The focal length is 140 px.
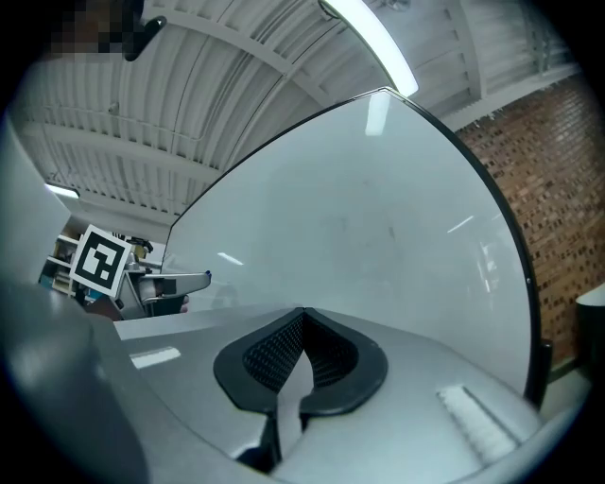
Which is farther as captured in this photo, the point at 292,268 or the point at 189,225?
the point at 189,225

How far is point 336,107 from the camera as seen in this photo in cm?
27.9

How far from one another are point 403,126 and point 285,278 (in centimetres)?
32.1

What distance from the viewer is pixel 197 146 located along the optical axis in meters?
1.261

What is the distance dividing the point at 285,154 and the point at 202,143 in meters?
1.711

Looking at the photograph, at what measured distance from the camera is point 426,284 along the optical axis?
4.57 inches

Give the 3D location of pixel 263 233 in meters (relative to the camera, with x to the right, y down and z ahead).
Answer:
(-0.073, -0.011, 0.254)

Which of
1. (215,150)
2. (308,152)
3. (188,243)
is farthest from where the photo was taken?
(215,150)

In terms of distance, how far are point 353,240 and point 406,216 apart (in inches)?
2.84

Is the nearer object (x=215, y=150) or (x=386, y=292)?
(x=386, y=292)

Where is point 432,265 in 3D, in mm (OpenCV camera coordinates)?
(135, 28, 118)

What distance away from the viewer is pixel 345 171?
20.8 cm

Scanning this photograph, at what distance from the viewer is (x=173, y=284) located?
0.499 feet

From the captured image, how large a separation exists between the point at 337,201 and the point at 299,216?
6.5 centimetres

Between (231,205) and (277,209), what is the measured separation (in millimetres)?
177

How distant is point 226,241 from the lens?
308 mm

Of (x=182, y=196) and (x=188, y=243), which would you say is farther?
(x=182, y=196)

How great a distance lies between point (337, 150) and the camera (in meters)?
0.230

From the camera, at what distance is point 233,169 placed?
429mm

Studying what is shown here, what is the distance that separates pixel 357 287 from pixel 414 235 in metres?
0.088

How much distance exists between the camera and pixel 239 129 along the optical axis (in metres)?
1.224

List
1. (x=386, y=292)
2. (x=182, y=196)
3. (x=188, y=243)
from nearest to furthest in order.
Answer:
(x=386, y=292), (x=188, y=243), (x=182, y=196)

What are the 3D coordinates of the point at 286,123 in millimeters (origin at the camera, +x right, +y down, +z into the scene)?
(-170, -1207, 1247)
